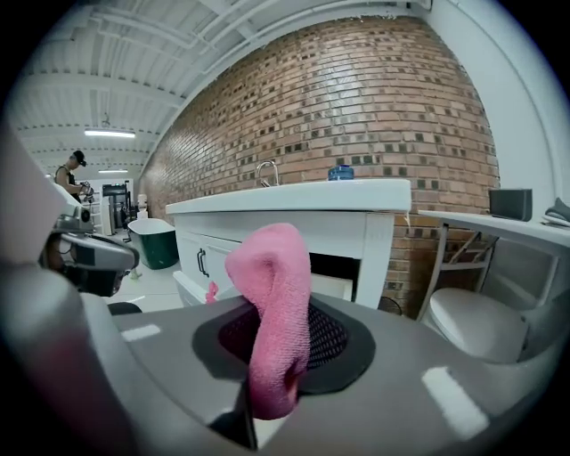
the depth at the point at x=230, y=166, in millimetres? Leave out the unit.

1026

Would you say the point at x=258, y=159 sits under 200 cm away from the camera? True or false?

true

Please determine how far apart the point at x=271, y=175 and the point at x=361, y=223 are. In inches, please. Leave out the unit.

29.4

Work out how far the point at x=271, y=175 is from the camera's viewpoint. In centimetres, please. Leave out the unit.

85.3

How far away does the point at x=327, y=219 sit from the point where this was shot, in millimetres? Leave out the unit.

262

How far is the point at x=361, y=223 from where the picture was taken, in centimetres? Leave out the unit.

23.2

